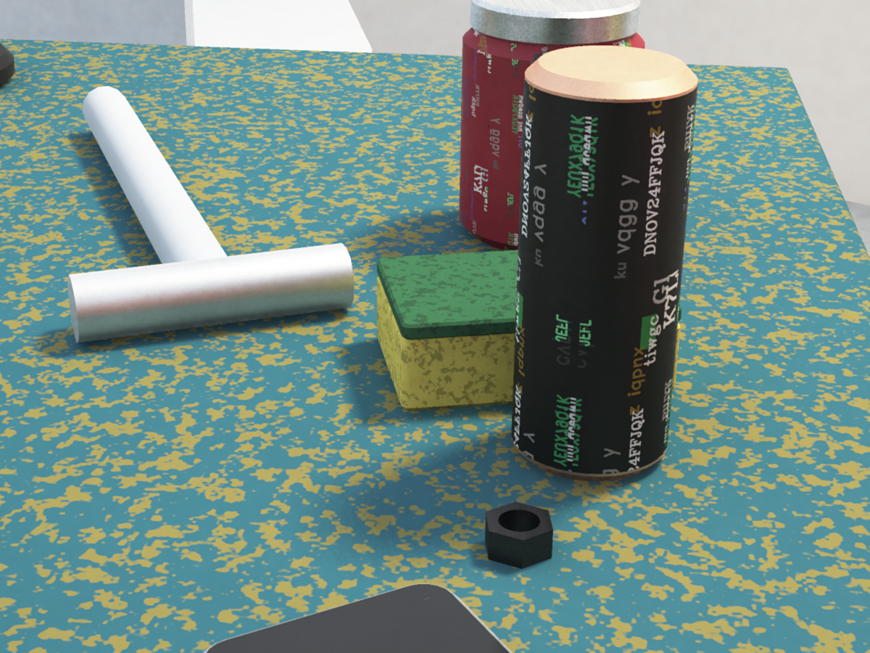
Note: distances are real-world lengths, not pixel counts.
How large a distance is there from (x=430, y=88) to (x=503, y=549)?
53.7cm

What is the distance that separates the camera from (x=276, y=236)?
70.6cm

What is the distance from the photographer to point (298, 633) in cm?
41.0

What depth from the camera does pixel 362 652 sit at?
402 millimetres

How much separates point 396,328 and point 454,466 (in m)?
0.06

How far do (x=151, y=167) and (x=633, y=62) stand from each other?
31.3cm

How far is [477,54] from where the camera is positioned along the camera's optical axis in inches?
26.13

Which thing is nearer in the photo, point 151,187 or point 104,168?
point 151,187

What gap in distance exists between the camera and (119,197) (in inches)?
29.65

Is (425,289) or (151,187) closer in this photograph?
(425,289)

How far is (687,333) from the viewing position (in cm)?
61.2

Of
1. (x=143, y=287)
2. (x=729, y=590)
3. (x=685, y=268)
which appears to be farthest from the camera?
(x=685, y=268)

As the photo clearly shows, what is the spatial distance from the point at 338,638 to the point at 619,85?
0.18 meters

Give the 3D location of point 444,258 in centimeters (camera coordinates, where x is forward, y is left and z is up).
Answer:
(59.0, -0.4, 2.6)

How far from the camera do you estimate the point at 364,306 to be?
63.3cm

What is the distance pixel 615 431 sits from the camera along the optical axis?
0.49 meters

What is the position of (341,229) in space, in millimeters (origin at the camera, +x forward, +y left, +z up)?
(716, 44, 45)

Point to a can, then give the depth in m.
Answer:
(600, 257), 0.467 m
